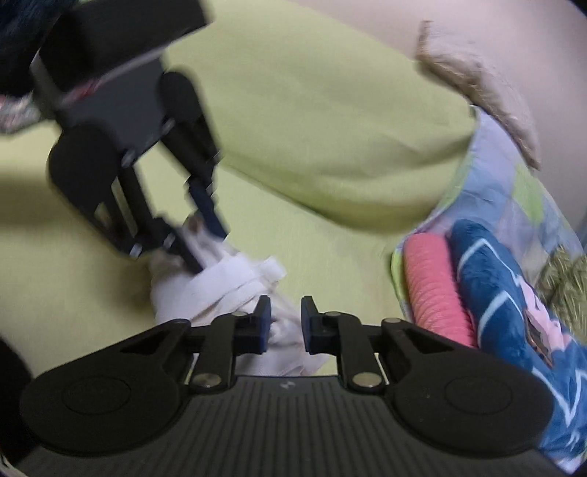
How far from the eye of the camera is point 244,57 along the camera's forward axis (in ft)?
1.584

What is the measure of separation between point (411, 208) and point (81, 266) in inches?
22.79

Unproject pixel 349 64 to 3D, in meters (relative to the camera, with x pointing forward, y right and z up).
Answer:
(0.468, 0.127, 0.361)

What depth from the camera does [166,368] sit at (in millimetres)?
62

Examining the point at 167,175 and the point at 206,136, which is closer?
the point at 206,136

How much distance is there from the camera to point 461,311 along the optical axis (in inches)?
13.11

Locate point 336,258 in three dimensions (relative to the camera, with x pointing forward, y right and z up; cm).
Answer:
(47.1, 8.4, -3.3)

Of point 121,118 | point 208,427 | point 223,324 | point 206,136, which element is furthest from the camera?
point 206,136

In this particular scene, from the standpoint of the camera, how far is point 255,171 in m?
0.570

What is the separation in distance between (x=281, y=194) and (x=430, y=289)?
362mm

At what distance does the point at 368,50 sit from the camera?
46.3 cm

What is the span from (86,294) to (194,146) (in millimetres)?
153

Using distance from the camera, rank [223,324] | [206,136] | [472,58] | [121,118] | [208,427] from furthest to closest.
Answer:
[472,58] → [206,136] → [121,118] → [223,324] → [208,427]

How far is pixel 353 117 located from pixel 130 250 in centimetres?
48.8

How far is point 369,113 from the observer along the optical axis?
1.610ft

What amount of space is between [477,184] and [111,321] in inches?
25.72

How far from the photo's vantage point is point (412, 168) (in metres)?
0.519

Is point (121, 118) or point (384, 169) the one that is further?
point (384, 169)

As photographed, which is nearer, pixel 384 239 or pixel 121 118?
pixel 121 118

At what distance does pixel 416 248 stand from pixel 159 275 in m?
0.473

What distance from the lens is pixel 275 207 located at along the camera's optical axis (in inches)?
20.43

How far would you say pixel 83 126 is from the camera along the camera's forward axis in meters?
0.106

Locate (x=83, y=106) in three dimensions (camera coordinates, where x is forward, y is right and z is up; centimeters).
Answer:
(10.1, -10.8, 7.0)
